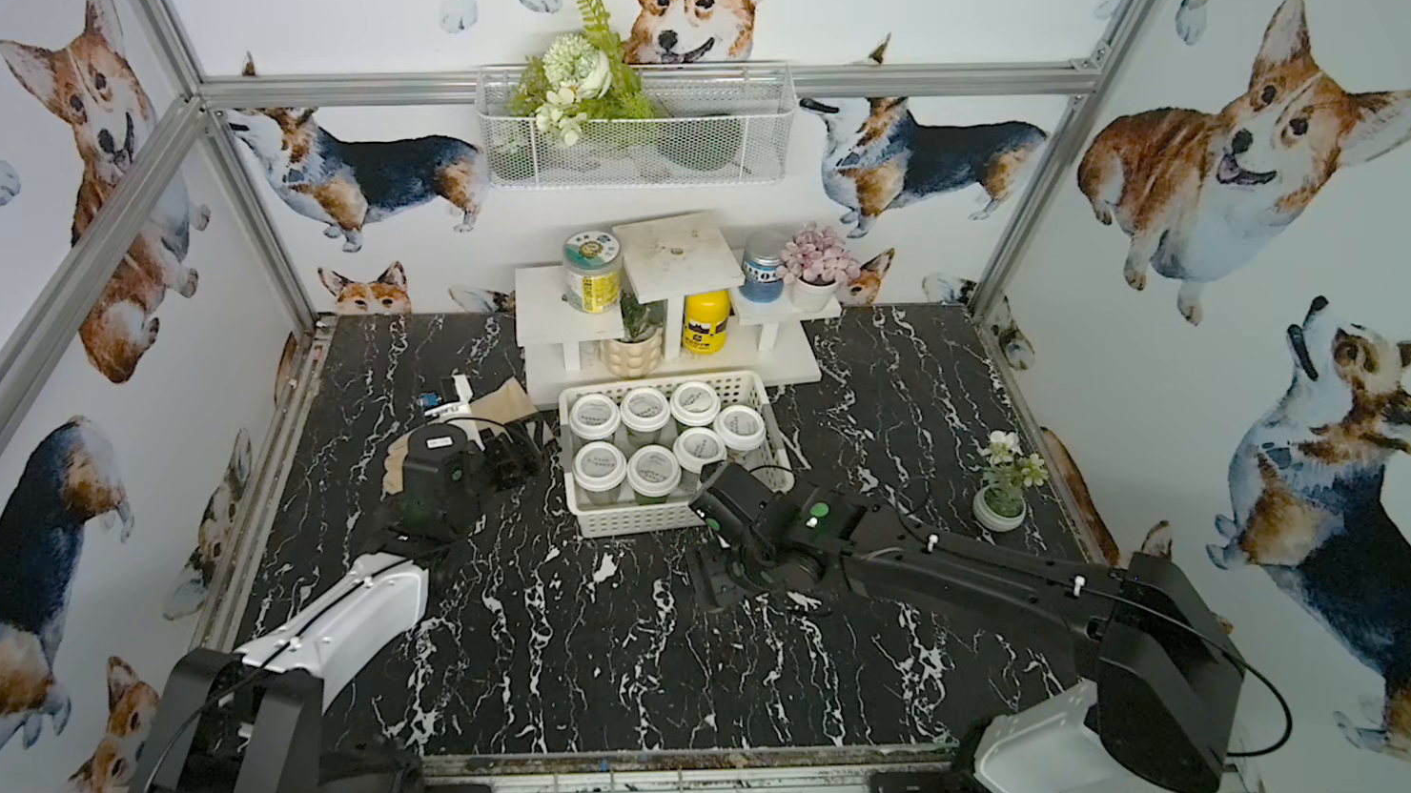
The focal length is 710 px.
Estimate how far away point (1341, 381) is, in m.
0.668
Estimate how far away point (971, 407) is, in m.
1.113
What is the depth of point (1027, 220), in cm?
111.5
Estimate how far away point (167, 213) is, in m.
0.885
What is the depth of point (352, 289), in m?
1.236
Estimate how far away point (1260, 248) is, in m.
0.750
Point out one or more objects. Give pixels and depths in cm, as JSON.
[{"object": "pink flower pot", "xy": [813, 262], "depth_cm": 94.3}, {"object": "woven pot green plant", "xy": [637, 351], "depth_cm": 107.7}, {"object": "white tiered shelf", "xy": [684, 315], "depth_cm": 108.7}, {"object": "green fern white flowers", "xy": [588, 77], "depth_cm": 78.6}, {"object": "blue white can", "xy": [761, 281], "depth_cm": 100.1}, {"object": "yellow jar", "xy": [706, 313], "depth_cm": 108.6}]
